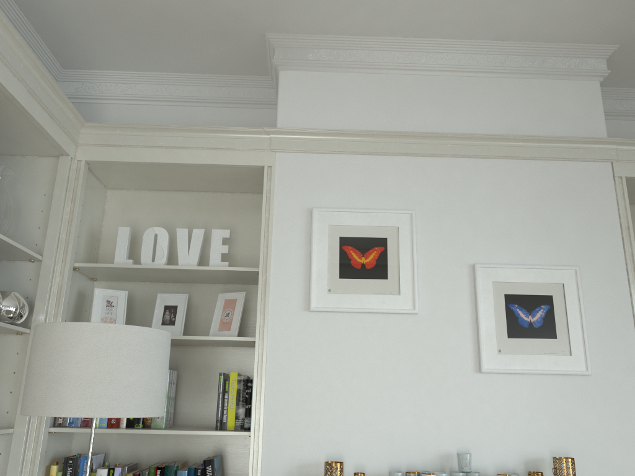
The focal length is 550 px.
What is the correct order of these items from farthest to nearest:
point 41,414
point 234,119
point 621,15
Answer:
point 234,119
point 621,15
point 41,414

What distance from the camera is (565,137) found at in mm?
2724

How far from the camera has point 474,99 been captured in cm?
284

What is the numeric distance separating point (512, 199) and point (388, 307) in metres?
0.83

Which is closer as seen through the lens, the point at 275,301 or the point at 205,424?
the point at 275,301

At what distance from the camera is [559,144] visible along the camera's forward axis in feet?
9.03

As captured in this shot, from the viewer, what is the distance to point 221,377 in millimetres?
2534

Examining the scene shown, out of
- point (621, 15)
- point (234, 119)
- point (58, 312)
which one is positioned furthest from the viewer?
point (234, 119)

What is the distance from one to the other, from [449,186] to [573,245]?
64 centimetres

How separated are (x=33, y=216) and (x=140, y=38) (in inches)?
42.5

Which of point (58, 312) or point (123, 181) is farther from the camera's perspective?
point (123, 181)

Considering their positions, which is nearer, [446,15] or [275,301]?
[275,301]

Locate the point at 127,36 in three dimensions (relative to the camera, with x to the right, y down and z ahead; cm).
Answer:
(-100, -106, 288)

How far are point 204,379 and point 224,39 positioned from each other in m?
1.76

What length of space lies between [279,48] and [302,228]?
0.98 meters

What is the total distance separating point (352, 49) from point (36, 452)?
2387 millimetres

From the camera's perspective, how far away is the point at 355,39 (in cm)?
284

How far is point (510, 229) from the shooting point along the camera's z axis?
2643mm

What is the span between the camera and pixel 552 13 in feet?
8.68

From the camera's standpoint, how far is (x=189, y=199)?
120 inches

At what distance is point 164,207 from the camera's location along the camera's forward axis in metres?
3.02

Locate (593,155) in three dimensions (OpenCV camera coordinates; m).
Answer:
(1.38, -0.41, 2.75)

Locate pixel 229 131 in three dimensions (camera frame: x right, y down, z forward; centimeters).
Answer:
(-43, -53, 271)
